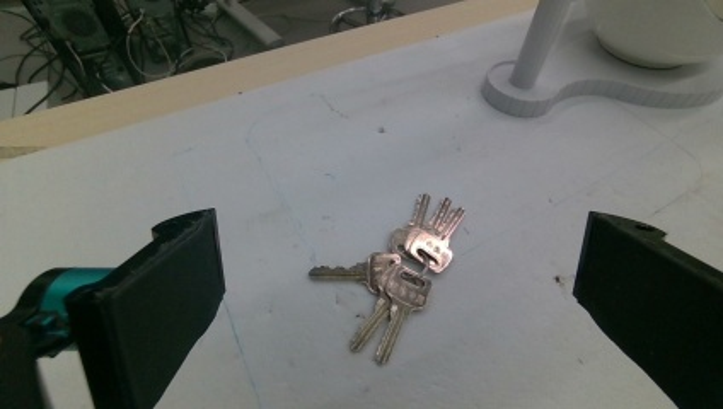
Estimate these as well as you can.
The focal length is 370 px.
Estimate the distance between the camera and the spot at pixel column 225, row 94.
31.8 cm

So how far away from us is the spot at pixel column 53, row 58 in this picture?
149.7 cm

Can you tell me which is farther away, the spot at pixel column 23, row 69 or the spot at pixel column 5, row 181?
the spot at pixel column 23, row 69

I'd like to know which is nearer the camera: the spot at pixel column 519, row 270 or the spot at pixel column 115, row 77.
the spot at pixel column 519, row 270

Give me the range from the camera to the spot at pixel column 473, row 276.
21.2 cm

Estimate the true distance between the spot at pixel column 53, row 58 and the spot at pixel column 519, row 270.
196.6 cm

